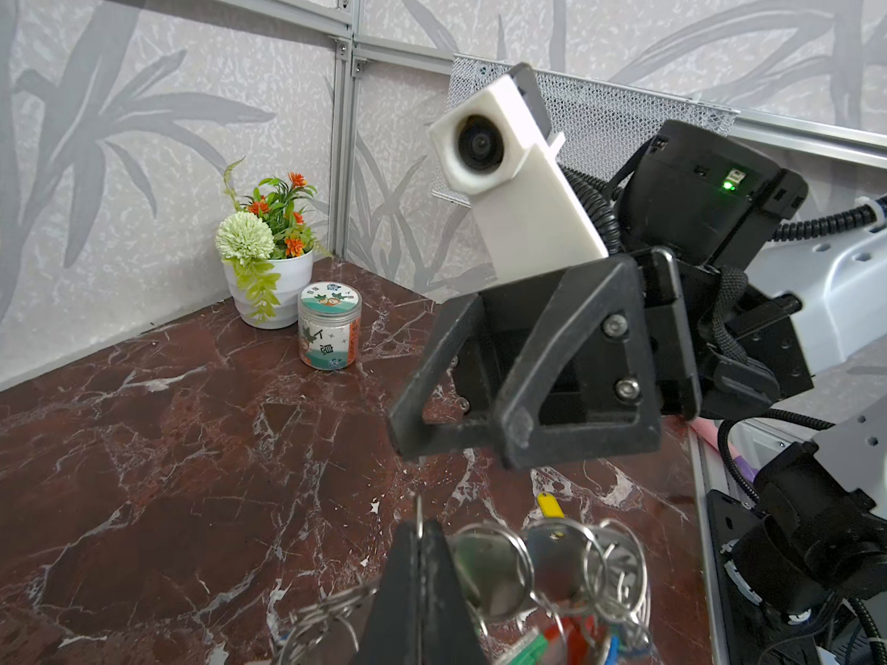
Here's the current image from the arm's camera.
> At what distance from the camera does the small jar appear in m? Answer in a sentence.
The small jar has a depth from the camera of 0.492m.
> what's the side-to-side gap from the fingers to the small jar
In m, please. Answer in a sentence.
The horizontal offset in the image from the tool tip to the small jar is 0.111m to the left.
